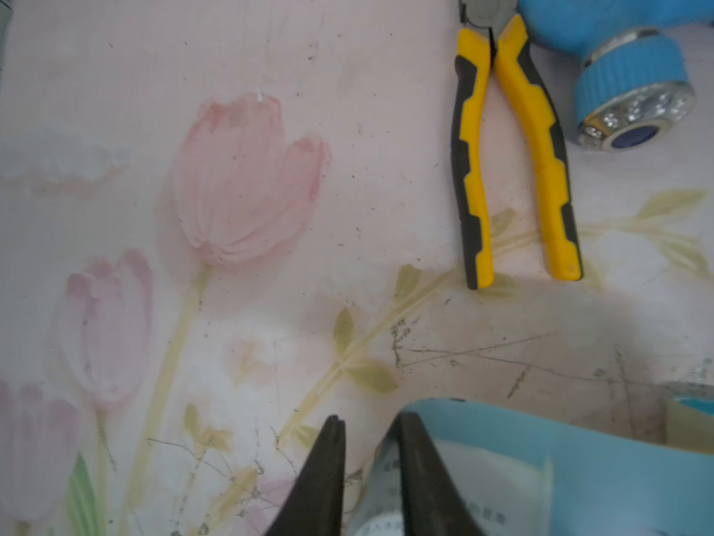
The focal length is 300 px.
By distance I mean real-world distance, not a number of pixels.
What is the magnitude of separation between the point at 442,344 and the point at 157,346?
0.610 feet

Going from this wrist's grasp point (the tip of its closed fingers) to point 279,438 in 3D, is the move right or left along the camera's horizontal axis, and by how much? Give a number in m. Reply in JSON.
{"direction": "left", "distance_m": 0.051}

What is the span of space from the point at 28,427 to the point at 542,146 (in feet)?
1.258

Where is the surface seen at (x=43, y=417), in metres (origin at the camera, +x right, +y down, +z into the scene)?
(-0.229, 0.103, 0.236)

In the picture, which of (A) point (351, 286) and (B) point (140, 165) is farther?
(B) point (140, 165)

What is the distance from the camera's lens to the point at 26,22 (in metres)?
0.265

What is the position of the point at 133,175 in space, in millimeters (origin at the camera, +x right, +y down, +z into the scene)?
(-159, -62, 223)

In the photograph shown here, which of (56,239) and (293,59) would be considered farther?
(56,239)

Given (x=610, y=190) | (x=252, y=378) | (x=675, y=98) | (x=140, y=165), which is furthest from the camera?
(x=140, y=165)

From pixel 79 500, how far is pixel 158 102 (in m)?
0.266

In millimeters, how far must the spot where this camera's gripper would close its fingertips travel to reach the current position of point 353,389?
75

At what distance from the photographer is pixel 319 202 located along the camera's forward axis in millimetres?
181

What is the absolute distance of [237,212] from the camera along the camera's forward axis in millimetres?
197

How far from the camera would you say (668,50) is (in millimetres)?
110

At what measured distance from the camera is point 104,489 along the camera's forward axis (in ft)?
0.710

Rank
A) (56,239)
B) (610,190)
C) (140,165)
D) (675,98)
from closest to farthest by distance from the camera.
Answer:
(675,98)
(610,190)
(140,165)
(56,239)

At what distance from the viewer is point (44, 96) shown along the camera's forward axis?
10.01 inches

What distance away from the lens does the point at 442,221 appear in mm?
159

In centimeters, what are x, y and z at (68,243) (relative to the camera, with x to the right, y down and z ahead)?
(-21.6, -1.7, 23.8)

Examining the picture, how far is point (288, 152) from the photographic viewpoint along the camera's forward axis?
18.9 centimetres

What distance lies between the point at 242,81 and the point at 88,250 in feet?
0.533

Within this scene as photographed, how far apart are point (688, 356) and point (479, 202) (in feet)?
0.369

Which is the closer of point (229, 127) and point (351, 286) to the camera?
point (351, 286)

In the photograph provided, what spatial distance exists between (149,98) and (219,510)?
26.3cm

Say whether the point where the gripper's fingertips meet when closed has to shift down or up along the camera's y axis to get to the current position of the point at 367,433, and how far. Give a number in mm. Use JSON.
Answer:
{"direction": "down", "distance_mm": 36}

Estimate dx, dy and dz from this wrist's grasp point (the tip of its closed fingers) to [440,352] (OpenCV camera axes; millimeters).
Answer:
(38, -7, 60)

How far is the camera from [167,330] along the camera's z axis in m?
0.208
